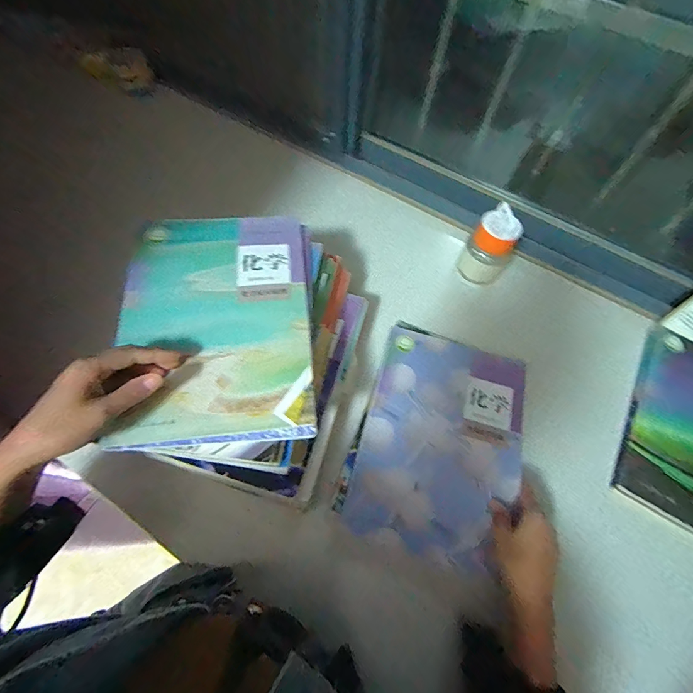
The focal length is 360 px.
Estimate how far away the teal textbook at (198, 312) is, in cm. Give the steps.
Edges: (209, 218), (209, 442)
Actual size ≈ 26.2 cm
Size in the image = 442 - 218 = 224 px
Distance from the camera = focal length * actual size / size in the image = 360 * 26.2 / 224 = 42.1 cm
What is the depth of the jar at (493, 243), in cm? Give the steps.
Edges: (511, 207), (467, 281)
Actual size ≈ 13.7 cm
Size in the image = sqrt((511 - 467)^2 + (281 - 207)^2) = 86 px
Distance from the camera = focal length * actual size / size in the image = 360 * 13.7 / 86 = 57.3 cm
